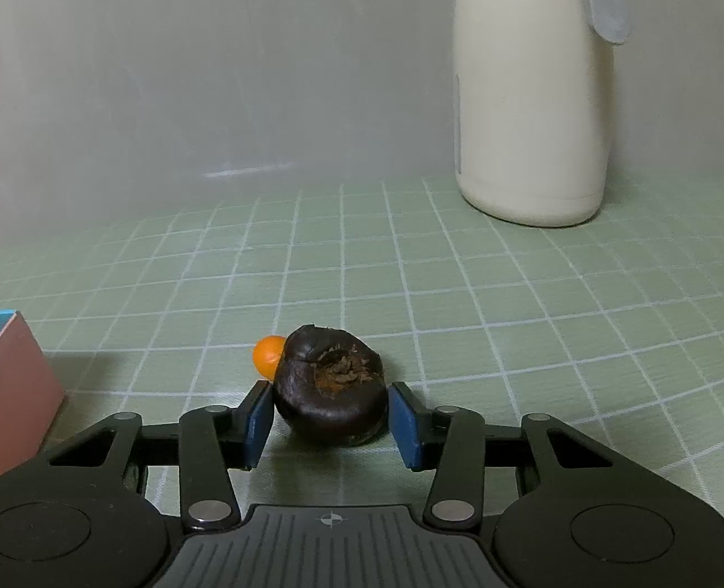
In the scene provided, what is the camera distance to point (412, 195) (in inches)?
13.75

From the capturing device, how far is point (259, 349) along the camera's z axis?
0.182m

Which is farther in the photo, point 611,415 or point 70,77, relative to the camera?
point 70,77

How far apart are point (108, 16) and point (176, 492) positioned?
0.426m

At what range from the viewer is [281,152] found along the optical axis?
380mm

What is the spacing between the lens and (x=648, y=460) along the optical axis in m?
0.130

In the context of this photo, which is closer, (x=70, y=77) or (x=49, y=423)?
(x=49, y=423)

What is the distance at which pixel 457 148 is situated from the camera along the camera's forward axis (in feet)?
1.031

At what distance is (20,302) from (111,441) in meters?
0.290

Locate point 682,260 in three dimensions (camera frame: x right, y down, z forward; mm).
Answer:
(239, -24, 239)

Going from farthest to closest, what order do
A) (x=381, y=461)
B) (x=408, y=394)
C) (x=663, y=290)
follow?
1. (x=663, y=290)
2. (x=381, y=461)
3. (x=408, y=394)

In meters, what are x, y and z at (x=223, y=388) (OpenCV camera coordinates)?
(-0.065, 0.045, 0.185)

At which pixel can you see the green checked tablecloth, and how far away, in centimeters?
(526, 330), 20.2 centimeters

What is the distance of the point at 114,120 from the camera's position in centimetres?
35.1

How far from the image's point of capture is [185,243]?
0.311m

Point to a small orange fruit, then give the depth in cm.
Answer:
[267, 355], 18.0 cm

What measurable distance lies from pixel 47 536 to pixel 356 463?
0.120 meters

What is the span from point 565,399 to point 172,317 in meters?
0.218

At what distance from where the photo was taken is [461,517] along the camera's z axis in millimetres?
60
